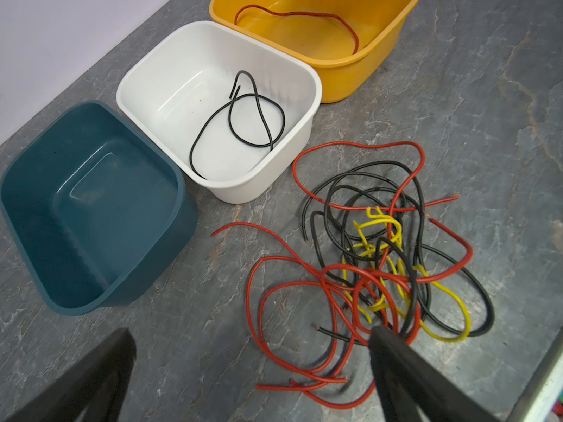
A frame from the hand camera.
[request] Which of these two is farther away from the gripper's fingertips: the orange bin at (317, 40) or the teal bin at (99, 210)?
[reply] the orange bin
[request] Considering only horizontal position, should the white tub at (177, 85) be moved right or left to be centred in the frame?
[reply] right
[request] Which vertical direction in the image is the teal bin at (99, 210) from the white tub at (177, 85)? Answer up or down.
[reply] down
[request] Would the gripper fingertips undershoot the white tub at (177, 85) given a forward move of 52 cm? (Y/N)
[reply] N
